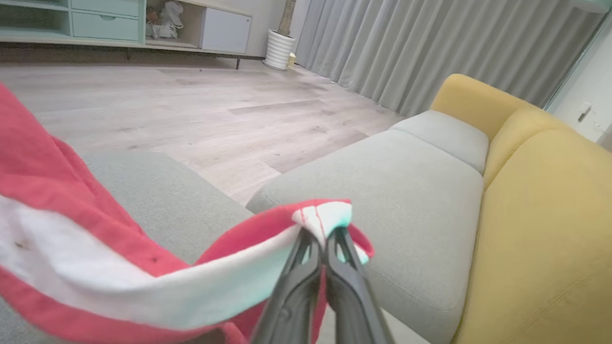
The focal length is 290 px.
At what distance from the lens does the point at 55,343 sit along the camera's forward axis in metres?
0.29

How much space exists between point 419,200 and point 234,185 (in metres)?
0.78

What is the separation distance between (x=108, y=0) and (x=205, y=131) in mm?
1052

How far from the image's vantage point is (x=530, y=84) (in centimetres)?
292.7

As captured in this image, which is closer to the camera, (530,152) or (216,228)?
(216,228)

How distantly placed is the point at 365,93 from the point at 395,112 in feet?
1.54

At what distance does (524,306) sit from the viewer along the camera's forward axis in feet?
1.43

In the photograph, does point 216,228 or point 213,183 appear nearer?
point 216,228

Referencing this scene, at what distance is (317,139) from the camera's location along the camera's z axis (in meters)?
2.06

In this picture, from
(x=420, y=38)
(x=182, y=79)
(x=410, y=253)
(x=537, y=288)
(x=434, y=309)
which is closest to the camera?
(x=537, y=288)

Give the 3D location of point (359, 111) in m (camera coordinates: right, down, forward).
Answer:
(0.567, -0.632, 3.134)

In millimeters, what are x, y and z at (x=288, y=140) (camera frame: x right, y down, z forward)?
(-110, -200, 1900)

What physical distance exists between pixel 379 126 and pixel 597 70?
1.64 metres

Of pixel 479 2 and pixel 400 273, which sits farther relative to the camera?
pixel 479 2

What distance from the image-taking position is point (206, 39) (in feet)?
8.31

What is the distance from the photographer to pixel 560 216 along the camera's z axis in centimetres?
50.5

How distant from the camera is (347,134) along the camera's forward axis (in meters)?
2.37

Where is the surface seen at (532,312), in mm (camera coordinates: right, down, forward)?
(363, 224, 420)

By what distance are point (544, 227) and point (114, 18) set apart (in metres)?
2.42

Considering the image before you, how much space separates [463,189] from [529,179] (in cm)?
27.0

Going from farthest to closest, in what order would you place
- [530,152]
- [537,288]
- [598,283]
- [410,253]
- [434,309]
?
[530,152], [410,253], [434,309], [537,288], [598,283]

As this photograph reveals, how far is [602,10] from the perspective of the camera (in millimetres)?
2248

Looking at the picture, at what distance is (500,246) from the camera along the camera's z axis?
674 millimetres
